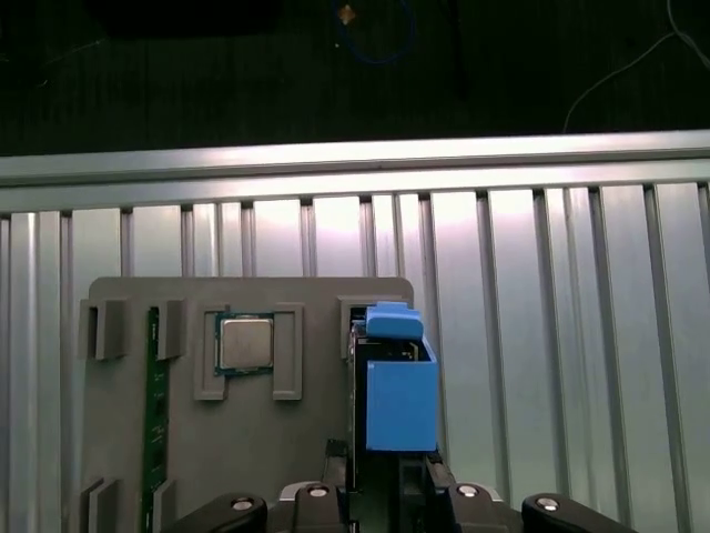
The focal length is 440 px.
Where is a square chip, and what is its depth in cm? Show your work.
Pixel: (245, 335)
Opposite edges: (244, 314), (244, 372)
Apparent size = 372 - 314 = 58 px
Actual size ≈ 3.6 cm
Depth = focal length * actual size / apparent size = 440 * 3.6 / 58 = 27.3 cm
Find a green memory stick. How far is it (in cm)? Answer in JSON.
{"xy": [153, 478], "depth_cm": 25.6}
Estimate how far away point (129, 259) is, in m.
0.29
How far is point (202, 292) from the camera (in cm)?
28.1
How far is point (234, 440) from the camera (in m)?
0.28
